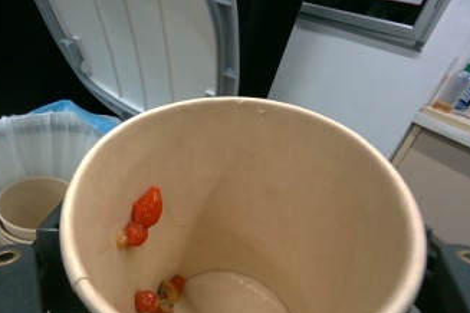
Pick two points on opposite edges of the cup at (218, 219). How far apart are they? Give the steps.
True size ≈ 7.9 cm
Endpoints: (62, 218), (421, 221)
Apparent size = √((421 - 62)² + (221 - 218)²) = 359 px
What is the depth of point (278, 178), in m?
0.122
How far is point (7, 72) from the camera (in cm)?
69.8
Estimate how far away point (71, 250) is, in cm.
6.4
